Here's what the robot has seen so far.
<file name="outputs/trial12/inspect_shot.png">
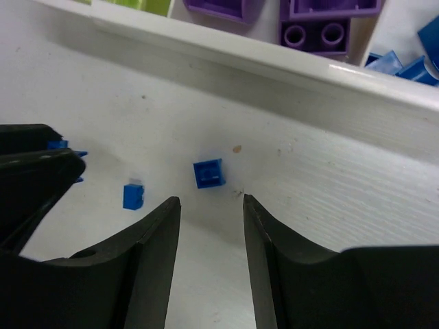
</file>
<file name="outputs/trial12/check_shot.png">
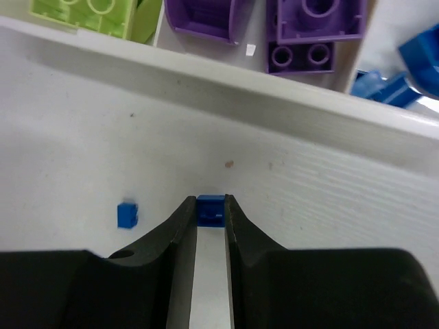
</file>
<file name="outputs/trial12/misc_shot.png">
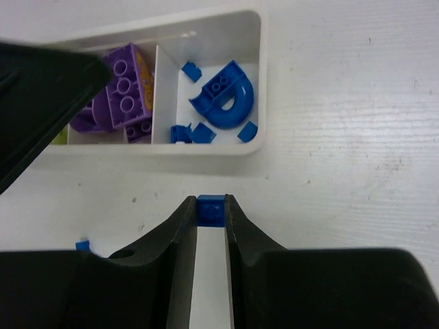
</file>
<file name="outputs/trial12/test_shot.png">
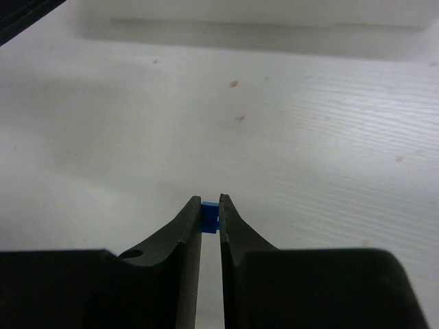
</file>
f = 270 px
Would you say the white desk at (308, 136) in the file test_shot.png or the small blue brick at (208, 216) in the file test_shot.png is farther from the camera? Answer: The white desk
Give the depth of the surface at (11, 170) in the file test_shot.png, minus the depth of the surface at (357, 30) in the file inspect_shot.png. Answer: 5.5 inches
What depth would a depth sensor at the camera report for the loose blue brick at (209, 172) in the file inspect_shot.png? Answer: 6.4 inches
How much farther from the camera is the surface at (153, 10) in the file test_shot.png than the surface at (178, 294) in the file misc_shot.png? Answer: 5.2 inches
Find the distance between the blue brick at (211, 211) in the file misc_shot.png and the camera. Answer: 5.5 inches
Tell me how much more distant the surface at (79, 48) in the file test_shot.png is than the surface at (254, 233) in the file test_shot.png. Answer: 5.8 inches
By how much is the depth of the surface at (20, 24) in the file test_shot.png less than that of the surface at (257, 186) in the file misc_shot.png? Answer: 5.0 inches
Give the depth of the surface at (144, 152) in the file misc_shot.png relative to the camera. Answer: 7.3 inches
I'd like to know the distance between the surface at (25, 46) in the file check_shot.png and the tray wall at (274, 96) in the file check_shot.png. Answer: 7.3 inches
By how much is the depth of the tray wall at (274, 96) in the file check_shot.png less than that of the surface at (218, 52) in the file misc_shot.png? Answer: 4.9 inches
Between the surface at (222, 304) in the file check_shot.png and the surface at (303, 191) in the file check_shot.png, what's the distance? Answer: 3.7 inches
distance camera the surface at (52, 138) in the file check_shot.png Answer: 7.4 inches
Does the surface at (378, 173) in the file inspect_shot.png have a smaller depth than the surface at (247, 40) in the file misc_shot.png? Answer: Yep
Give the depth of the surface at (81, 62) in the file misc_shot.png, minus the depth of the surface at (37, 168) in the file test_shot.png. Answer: -5.4 inches
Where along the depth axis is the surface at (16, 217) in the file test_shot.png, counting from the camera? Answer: 10.1 inches
